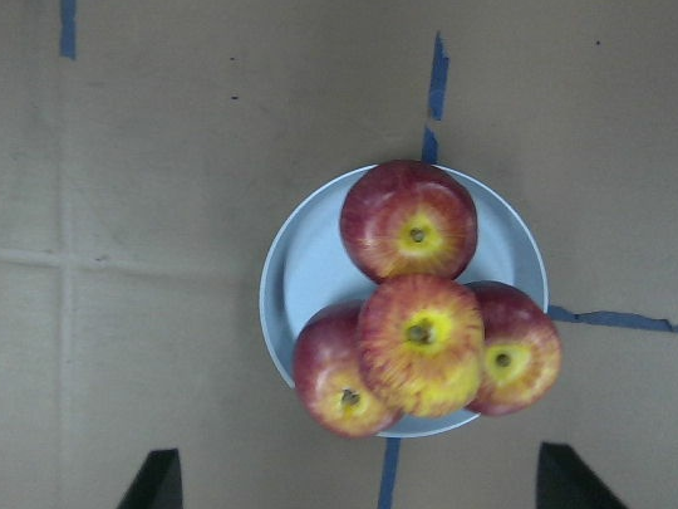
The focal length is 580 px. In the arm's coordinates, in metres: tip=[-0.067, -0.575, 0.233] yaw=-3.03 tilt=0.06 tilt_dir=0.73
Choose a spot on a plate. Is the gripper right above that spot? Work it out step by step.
Plate: pixel (312, 274)
Going straight down, the gripper lands at: (349, 309)
Offset right in the picture ≈ -0.024 m
Offset up in the picture ≈ 0.014 m
Picture right, in the arm's axes = (cos(yaw), sin(yaw)) = (cos(-3.03), sin(-3.03)) = (-0.994, -0.111)
Picture up, in the arm's axes = (-sin(yaw), cos(yaw)) = (0.111, -0.994)
Move = offset right · picture right + offset up · picture up = -0.024 · (-0.994, -0.111) + 0.014 · (0.111, -0.994) = (0.025, -0.011) m
Target = tip + move = (-0.067, -0.575) + (0.025, -0.011) = (-0.042, -0.586) m
Length of the move = √(0.025² + (-0.011)²) = 0.027 m
Lined up (within 0.02 m)? 0.027 ≥ 0.02, so no
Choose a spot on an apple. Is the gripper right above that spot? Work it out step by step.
Apple: pixel (408, 218)
Going straight down, the gripper lands at: (349, 309)
Offset right in the picture ≈ 0.031 m
Offset up in the picture ≈ 0.056 m
Picture right, in the arm's axes = (cos(yaw), sin(yaw)) = (cos(-3.03), sin(-3.03)) = (-0.994, -0.111)
Picture up, in the arm's axes = (-sin(yaw), cos(yaw)) = (0.111, -0.994)
Move = offset right · picture right + offset up · picture up = 0.031 · (-0.994, -0.111) + 0.056 · (0.111, -0.994) = (-0.025, -0.059) m
Target = tip + move = (-0.067, -0.575) + (-0.025, -0.059) = (-0.092, -0.634) m
Length of the move = √((-0.025)² + (-0.059)²) = 0.064 m
Lined up (within 0.02 m)? 0.064 ≥ 0.02, so no
